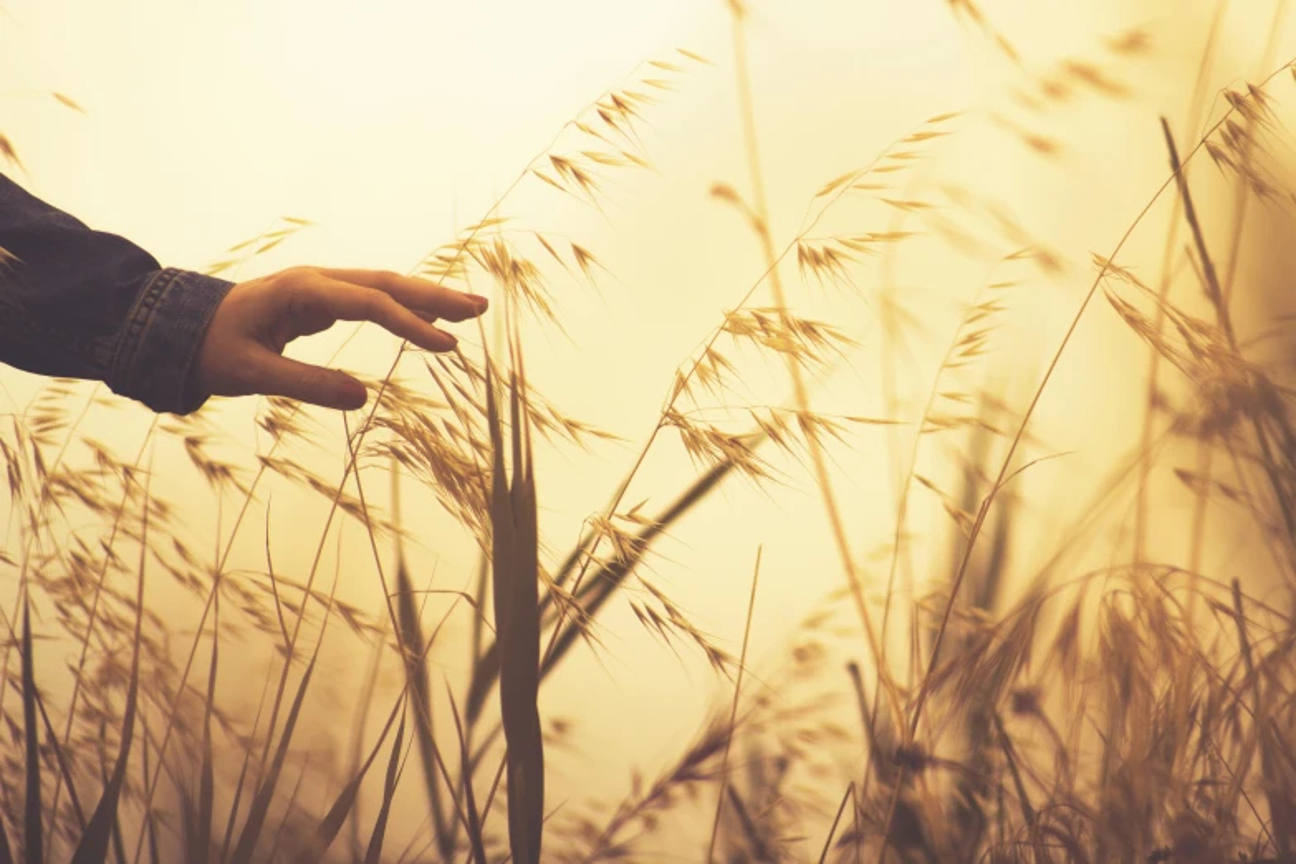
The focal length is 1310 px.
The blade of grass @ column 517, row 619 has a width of 2.3 cm.
